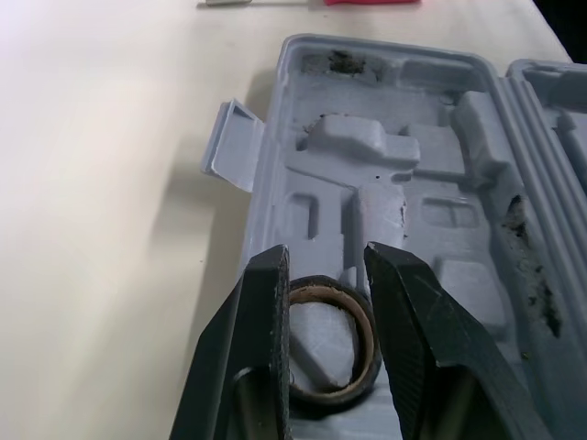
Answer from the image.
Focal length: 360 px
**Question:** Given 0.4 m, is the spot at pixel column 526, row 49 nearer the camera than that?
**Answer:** yes

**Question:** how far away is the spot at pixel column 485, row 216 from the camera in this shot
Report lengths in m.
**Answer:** 0.154

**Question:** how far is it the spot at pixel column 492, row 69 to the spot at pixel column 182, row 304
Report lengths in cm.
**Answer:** 19.6

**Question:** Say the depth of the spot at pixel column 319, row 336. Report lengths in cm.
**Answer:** 10.9

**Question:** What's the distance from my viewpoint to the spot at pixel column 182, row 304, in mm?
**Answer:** 124

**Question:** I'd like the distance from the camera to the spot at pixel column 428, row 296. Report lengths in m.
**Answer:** 0.069

